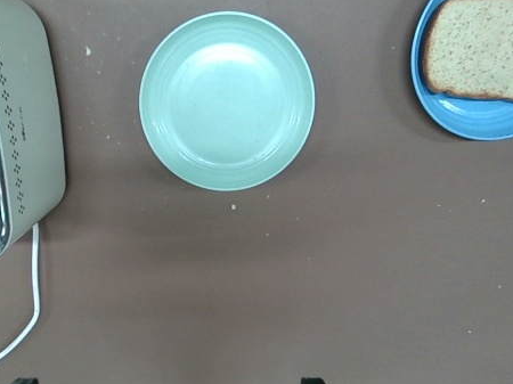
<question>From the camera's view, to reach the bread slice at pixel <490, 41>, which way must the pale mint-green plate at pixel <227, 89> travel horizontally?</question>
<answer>Right</answer>
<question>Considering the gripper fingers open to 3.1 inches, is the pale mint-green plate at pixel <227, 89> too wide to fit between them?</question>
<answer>Yes</answer>
